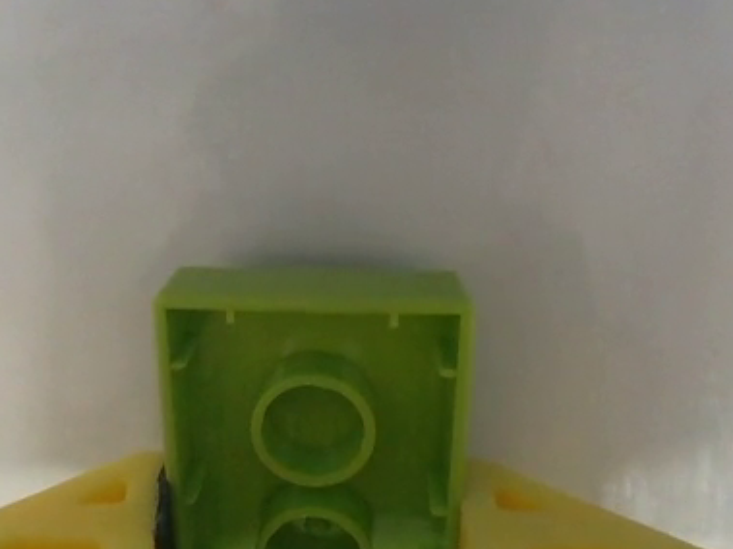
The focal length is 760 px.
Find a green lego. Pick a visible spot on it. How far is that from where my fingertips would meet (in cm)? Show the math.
Where the fingertips would meet: at (312, 501), depth ≈ 9.4 cm
Green lego: at (316, 383), depth ≈ 7.5 cm
Forward = object depth - fingertip depth = 7.5 - 9.4 = -1.9 cm
Right of the fingertips ≈ 0.0 cm
Down from the fingertips ≈ -1.8 cm
Straight-line distance = √(forward² + right² + down²) = √((-1.9)² + 0.0² + (-1.8)²) = 2.6 cm
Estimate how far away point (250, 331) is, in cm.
8.0
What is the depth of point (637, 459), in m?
0.09
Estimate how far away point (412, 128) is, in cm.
8.4
